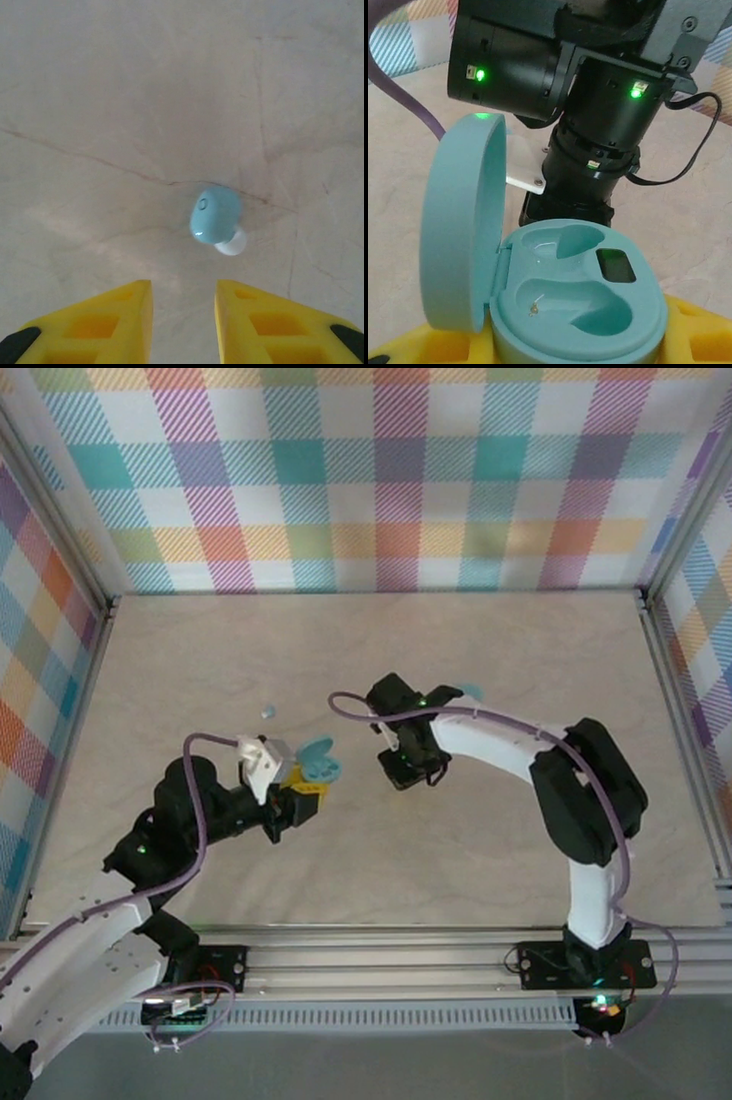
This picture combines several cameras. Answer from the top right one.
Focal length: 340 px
camera to the spot at pixel (659, 338) distance pls
[A] 6.2 cm
[B] 10.1 cm
[A]
camera to the charging case at pixel (581, 309) distance pls
[A] 2.1 cm
[B] 4.0 cm
[C] 14.2 cm
[D] 7.5 cm
[D]
camera to the spot at pixel (654, 266) distance pls
[A] 103.1 cm
[B] 36.3 cm
[C] 21.5 cm
[D] 61.2 cm
[B]
camera to the spot at pixel (709, 255) distance pls
[A] 76.6 cm
[B] 308.7 cm
[C] 38.2 cm
[D] 153.8 cm
[C]
camera to the spot at pixel (677, 186) distance pls
[A] 76.2 cm
[B] 47.4 cm
[B]
